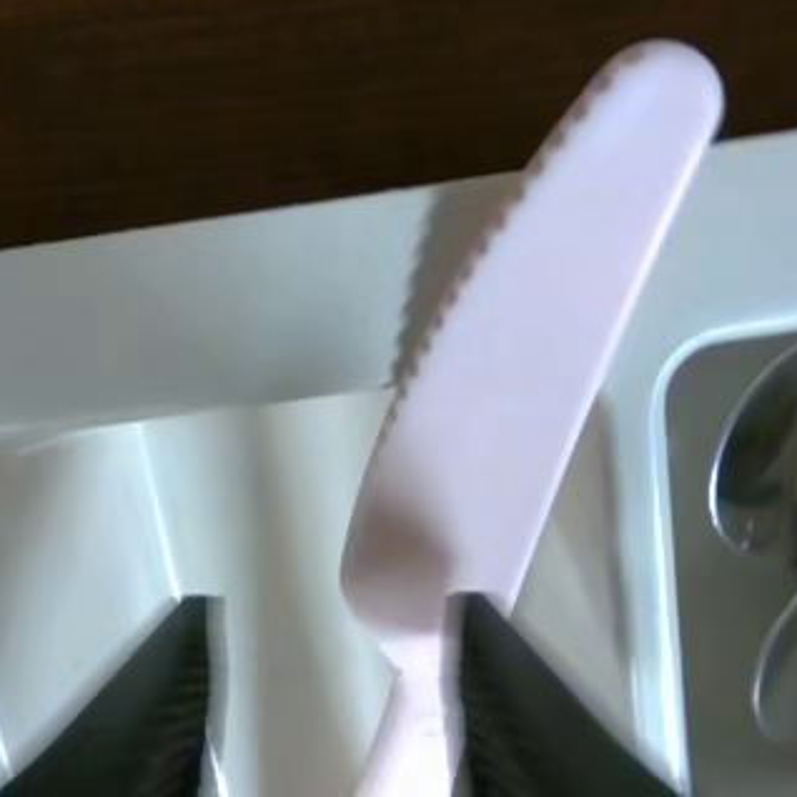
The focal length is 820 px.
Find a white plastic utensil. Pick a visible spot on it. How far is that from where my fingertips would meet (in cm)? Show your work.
Where the fingertips would meet: pixel (332, 635), depth: about 9.5 cm
White plastic utensil: pixel (502, 374), depth: about 8.2 cm
Forward = object depth - fingertip depth = 8.2 - 9.5 = -1.3 cm
Right of the fingertips: about 1.7 cm
Down from the fingertips: about -3.1 cm
Distance = sqrt(forward^2 + right^2 + down^2) = sqrt((-1.3)^2 + 1.7^2 + (-3.1)^2) = 3.8 cm
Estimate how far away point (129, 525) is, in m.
0.14
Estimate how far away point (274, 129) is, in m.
0.13
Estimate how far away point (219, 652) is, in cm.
15.1
